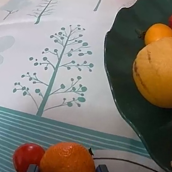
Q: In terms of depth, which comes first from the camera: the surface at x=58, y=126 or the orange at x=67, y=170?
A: The orange at x=67, y=170
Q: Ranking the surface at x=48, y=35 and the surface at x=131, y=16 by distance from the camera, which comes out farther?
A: The surface at x=48, y=35
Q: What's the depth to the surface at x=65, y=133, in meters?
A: 0.151 metres
